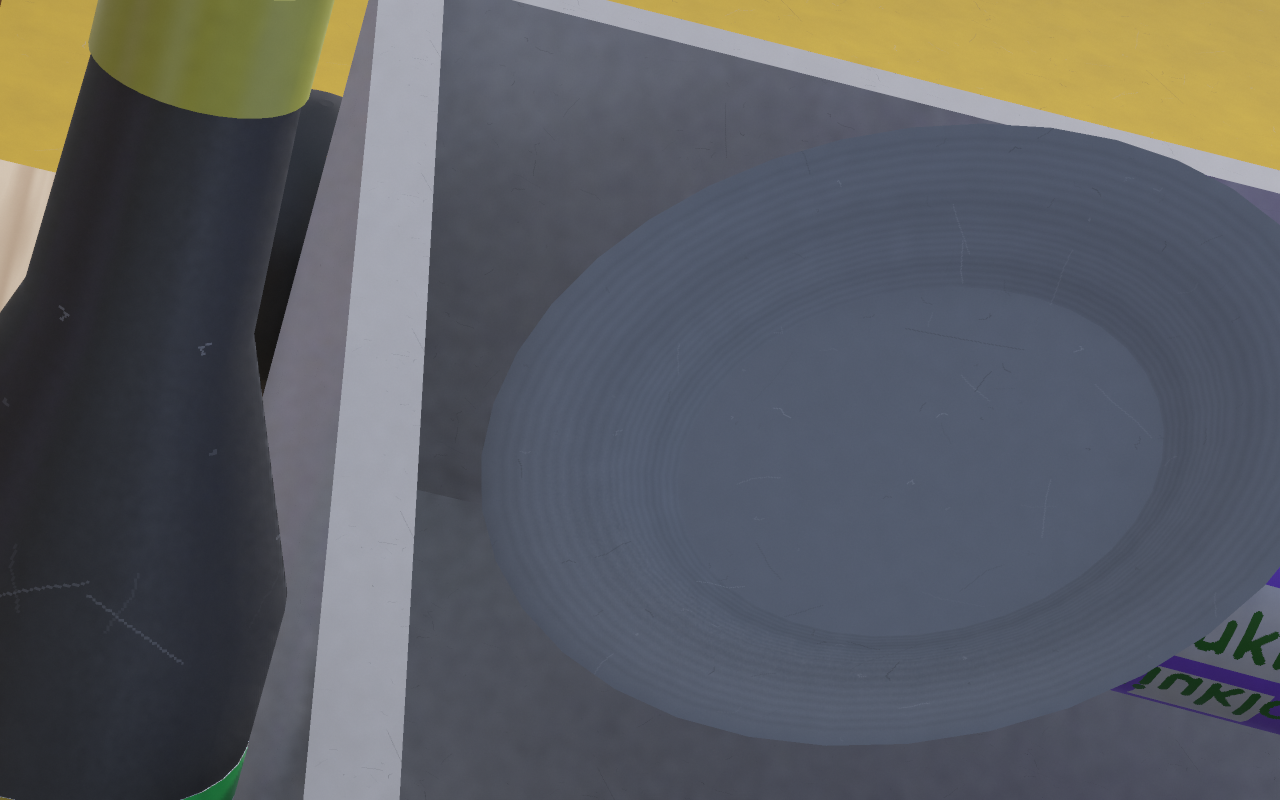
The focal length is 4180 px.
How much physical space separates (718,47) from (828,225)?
0.07 metres

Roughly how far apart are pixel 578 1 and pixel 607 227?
0.05 metres

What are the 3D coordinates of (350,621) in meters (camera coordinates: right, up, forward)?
(-0.043, -0.033, 0.627)

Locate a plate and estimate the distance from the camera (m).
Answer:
(900, 436), 0.786 m

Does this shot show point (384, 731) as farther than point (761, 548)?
No

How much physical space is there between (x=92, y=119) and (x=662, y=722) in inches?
13.34

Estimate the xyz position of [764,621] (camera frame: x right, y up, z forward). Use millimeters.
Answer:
(23, -40, 756)

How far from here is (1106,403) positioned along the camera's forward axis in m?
0.78

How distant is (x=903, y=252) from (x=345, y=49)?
2672mm

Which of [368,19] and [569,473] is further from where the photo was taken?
[368,19]

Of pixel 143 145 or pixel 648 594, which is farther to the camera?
pixel 648 594

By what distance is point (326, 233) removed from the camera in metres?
0.84

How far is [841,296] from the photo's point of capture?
81.6cm

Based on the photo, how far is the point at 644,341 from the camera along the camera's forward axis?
0.81 m

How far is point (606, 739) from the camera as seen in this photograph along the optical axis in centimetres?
85.0

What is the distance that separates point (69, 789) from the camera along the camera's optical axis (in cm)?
57.0

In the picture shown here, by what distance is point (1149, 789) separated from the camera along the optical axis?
89.3 cm

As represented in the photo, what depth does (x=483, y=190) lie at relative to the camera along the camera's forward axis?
2.917ft
